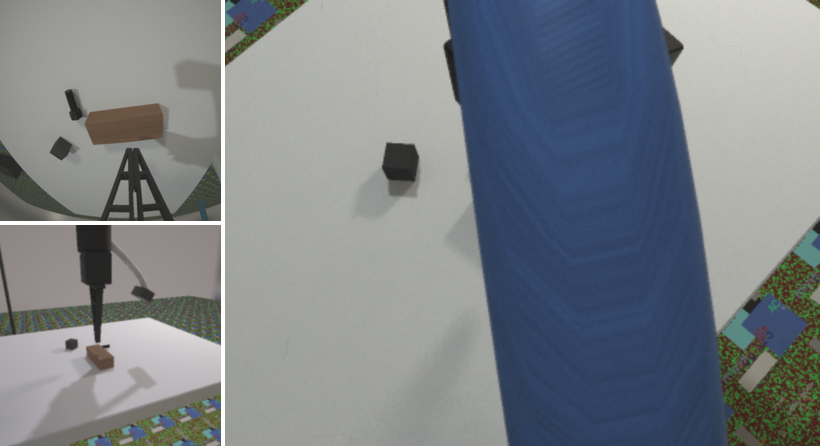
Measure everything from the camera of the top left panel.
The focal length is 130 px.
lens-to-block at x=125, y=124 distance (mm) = 144
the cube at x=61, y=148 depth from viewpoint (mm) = 188
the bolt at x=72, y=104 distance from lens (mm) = 155
